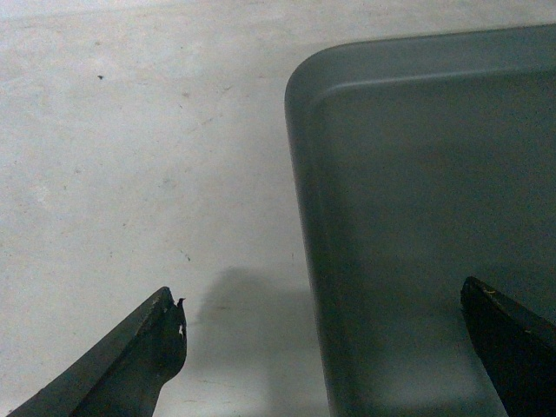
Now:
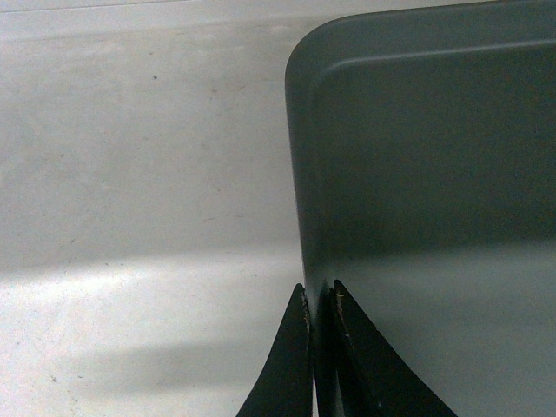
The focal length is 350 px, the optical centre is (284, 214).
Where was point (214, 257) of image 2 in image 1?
[180, 388]
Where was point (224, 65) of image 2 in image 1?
[201, 58]
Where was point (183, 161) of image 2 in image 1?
[136, 206]
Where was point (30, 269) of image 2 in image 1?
out of view
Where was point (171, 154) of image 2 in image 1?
[117, 194]
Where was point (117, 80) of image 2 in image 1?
[46, 81]
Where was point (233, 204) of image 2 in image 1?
[214, 283]
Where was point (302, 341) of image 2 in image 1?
on the gripper
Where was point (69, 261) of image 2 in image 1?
out of view
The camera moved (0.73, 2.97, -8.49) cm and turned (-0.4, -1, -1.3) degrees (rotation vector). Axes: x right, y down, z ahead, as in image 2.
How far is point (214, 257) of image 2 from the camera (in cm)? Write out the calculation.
Match in image 1: (180, 388)
Lens distortion: small
With the camera's turn undone = (180, 388) rotated by (0.4, 1, 1.3) degrees = (183, 382)
Disparity in y = 382 − 257 = 125 px
Pixels from centre = 382 − 214 = 168 px
Depth = (focal length × move down − pixels from centre × move ahead) / disparity = (350 × 2.97 − 168 × (-8.49)) / 125 = (1039.5 − (-1426.32)) / 125 = 2465.82 / 125 = 19.7 cm
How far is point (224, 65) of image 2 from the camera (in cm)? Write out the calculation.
Match in image 1: (201, 58)
Lens distortion: small
With the camera's turn undone = (201, 58) rotated by (0.4, 1, 1.3) degrees = (211, 54)
Disparity in x = 211 − 224 = -13 px
Pixels from centre = 211 − 284 = -73 px
Depth = (focal length × move right − pixels from centre × move ahead) / disparity = (350 × 0.73 − (-73) × (-8.49)) / (-13) = (255.5 − 619.77) / (-13) = -364.27 / (-13) = 28.0 cm
